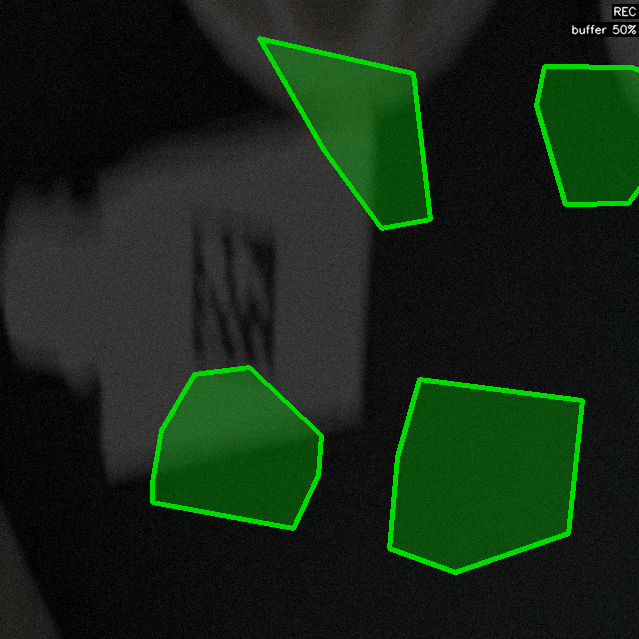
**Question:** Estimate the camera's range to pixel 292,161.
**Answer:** About 0.151 metres.

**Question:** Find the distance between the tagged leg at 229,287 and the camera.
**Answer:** Looks like 0.156 metres.

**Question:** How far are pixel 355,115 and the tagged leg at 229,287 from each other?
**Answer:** It comes to 0.037 metres.

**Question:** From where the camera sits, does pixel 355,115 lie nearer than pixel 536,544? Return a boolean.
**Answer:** True

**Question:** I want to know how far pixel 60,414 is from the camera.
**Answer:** It's about 0.202 metres away.

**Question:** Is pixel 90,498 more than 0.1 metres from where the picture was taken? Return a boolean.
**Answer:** True

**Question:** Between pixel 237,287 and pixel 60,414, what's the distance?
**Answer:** The distance is about 0.077 metres.

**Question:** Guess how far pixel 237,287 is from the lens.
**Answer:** 0.156 metres, roughly.

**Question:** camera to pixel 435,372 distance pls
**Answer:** Close to 0.190 metres.

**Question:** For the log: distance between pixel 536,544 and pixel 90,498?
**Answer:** Looks like 0.135 metres.

